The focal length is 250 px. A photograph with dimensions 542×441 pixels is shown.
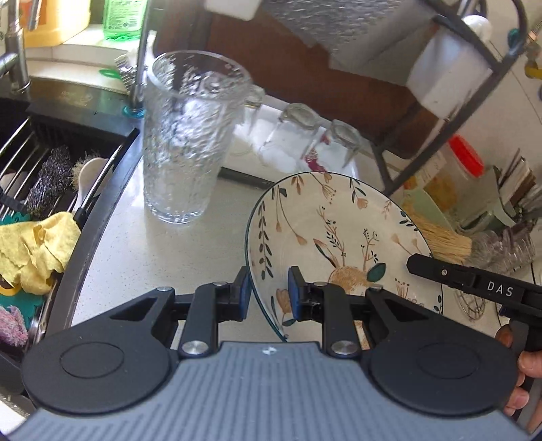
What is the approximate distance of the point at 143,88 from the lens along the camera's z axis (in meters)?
0.295

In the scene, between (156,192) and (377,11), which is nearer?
(377,11)

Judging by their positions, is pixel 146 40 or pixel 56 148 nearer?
pixel 146 40

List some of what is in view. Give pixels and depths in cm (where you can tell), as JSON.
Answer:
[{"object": "tall textured glass", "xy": [190, 136]}, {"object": "sink", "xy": [84, 121], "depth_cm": 27.9}, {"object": "floral bowl", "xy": [339, 237], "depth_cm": 22.3}]

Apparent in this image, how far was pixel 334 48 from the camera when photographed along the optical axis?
18.8 centimetres

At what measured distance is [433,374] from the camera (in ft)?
0.138

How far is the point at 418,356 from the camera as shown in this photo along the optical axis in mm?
50

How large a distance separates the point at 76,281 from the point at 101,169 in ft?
0.556

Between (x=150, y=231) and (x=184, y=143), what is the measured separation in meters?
0.117

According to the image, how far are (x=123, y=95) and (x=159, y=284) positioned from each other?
12.21 inches

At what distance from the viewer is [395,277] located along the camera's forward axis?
0.210 metres

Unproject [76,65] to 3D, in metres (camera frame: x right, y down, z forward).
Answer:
(-0.386, -0.293, 0.328)

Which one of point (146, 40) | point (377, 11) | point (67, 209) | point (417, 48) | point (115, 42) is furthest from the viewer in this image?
point (115, 42)

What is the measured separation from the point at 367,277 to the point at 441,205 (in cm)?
33.4

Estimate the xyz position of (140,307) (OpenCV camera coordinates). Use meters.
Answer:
(-0.046, 0.034, 0.078)

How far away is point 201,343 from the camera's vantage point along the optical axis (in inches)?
2.39

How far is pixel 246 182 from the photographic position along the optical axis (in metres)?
0.323

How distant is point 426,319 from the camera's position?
67 millimetres
